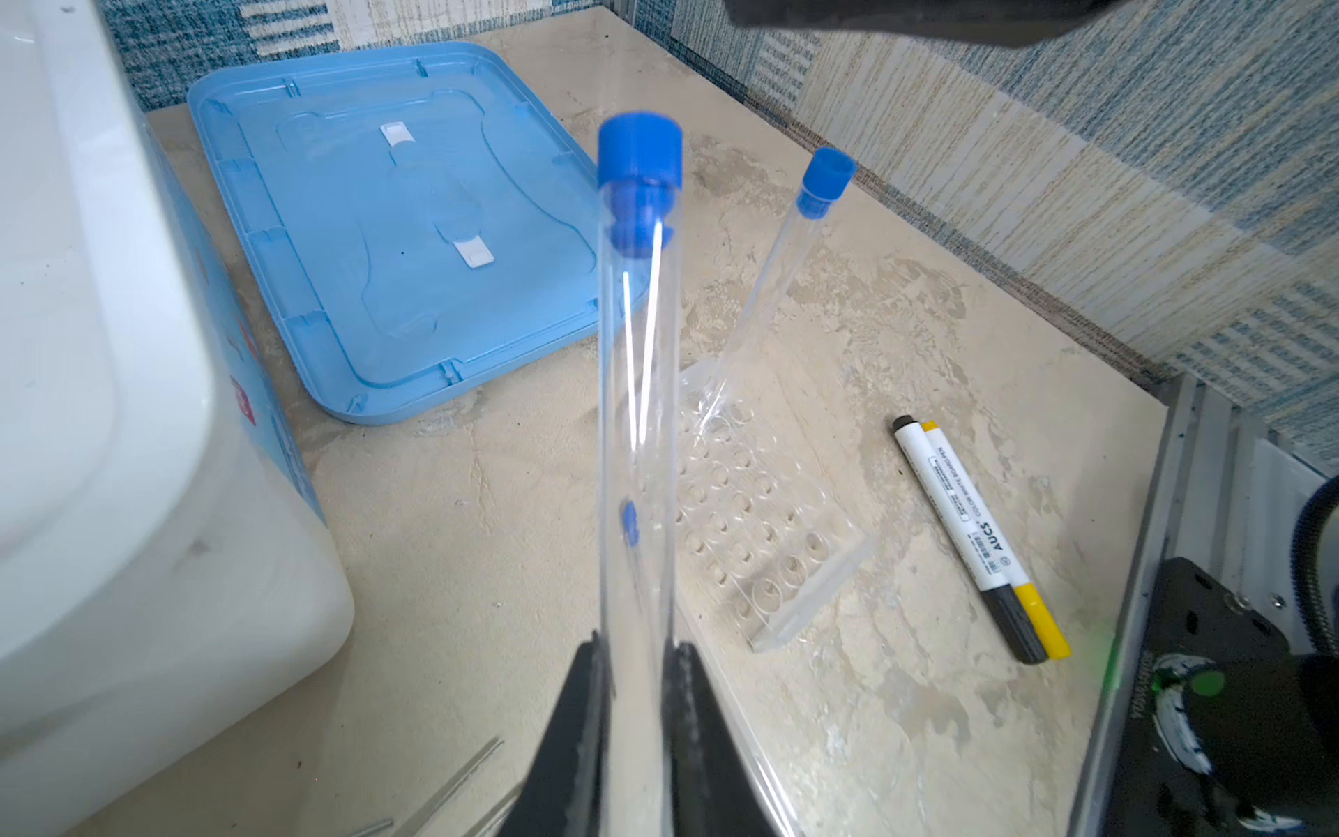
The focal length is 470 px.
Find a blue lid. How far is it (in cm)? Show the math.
Position in the image: (406, 184)
Edges: (252, 268), (572, 137)
Apparent span = sqrt((572 - 252)**2 + (268 - 137)**2) = 346 px
Physical span ~ 25.2 cm
Depth = focal length * physical span / apparent span = 470 * 25.2 / 346 = 34.2 cm
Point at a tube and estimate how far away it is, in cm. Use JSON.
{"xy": [830, 172], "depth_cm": 16.8}
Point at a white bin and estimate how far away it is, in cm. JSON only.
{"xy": [137, 344], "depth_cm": 8.1}
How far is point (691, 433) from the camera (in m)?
0.296
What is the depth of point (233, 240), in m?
0.306
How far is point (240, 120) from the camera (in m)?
0.355
